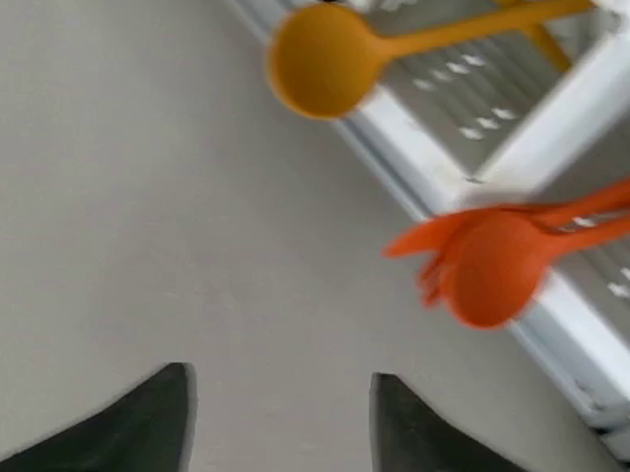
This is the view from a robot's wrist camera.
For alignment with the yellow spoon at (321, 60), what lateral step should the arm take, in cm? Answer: right 1.1
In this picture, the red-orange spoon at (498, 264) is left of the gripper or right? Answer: right
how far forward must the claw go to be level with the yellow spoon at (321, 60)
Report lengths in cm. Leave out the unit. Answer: 13.8
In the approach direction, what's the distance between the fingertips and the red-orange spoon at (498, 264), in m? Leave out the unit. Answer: 0.074
